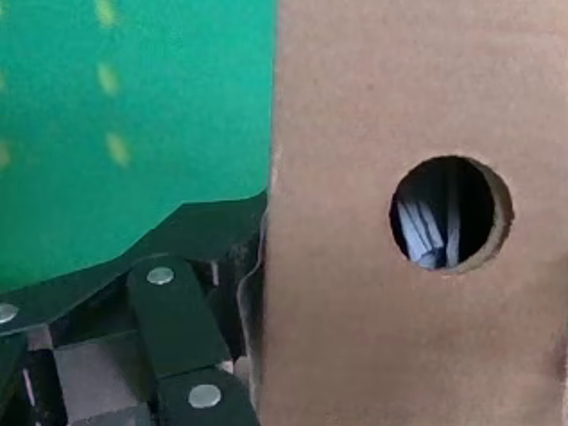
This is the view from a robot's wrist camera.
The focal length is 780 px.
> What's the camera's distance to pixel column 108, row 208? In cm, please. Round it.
51 cm.
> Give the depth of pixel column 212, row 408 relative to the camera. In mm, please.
92 mm.
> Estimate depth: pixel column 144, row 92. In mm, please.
514 mm.
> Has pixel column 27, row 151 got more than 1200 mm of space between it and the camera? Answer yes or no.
No.
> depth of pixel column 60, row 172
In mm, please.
506 mm.
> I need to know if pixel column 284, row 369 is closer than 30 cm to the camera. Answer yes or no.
Yes.
